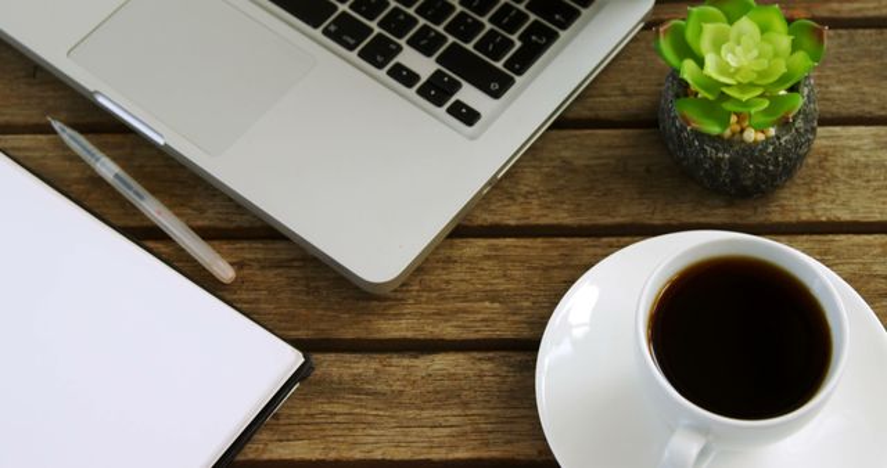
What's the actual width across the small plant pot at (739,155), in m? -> 0.072 m.
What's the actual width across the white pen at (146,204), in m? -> 0.009 m.
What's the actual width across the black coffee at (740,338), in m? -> 0.085 m.
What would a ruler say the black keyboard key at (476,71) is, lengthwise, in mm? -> 39 mm.
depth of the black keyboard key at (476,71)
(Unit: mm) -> 891 mm.
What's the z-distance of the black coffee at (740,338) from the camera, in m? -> 0.785 m.
